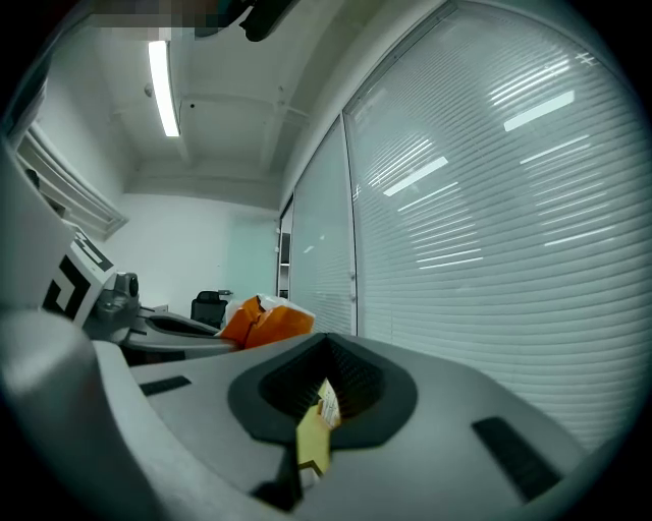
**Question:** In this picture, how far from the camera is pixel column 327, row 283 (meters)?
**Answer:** I'd estimate 0.834 m.

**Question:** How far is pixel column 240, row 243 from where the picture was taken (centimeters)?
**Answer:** The depth is 200.9 cm.

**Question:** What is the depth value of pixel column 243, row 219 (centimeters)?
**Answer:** Somewhere near 210.1 cm.

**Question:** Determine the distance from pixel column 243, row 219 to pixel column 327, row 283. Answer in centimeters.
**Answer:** It comes to 192.0 cm.

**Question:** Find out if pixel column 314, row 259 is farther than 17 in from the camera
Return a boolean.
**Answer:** true

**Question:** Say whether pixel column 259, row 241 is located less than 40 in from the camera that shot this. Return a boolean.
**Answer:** false

